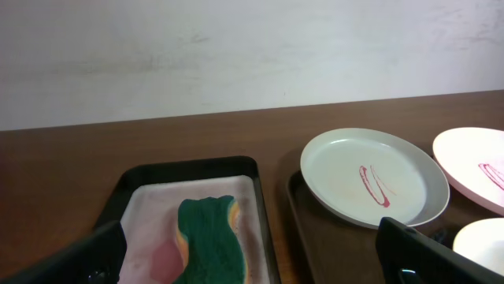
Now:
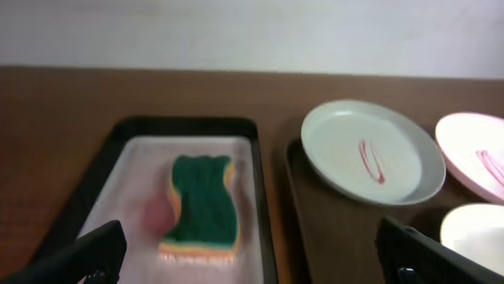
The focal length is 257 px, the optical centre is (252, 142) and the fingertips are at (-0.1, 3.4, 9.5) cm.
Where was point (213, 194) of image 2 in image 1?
[218, 236]
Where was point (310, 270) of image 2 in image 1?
out of view
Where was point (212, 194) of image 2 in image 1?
[218, 236]
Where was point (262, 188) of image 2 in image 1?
[266, 224]
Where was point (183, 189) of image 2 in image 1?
[189, 234]
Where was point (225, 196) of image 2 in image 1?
[231, 236]
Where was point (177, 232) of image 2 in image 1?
[185, 279]
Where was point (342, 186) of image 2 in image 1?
[348, 214]
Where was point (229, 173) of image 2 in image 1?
[234, 212]
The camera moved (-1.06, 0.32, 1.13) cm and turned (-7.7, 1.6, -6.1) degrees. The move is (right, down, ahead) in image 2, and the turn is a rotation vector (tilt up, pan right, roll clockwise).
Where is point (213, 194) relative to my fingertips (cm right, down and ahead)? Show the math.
Same point in image 1: (218, 236)
Lens distortion: small
Without the rotation = (218, 236) rotated by (7.7, -1.6, 6.1) degrees = (204, 195)
Shift in x = 204 - 213 = -9 px, too small to triangulate
Depth ≈ 26.0 cm
Right of the camera = (x - centre x) * depth / focal length = (213 - 252) * 26.0 / 257 = -3.9 cm
Down from the camera = (y - centre y) * depth / focal length = (194 - 142) * 26.0 / 257 = 5.3 cm
Offset = (right, down, depth) - fingertips = (-3.9, 5.3, 26.0) - (-0.1, 3.4, 9.5) = (-3.8, 1.9, 16.5) cm
Between the fingers? no
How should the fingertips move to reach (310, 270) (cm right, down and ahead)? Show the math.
Same point in image 1: out of view, so can't triangulate
Depth ≈ 22.2 cm
Right of the camera ≈ 5.1 cm
Down from the camera ≈ 11.2 cm
Offset = (right, down, depth) - fingertips = (5.1, 11.2, 22.2) - (-0.1, 3.4, 9.5) = (5.2, 7.8, 12.7) cm
Between the fingers? no
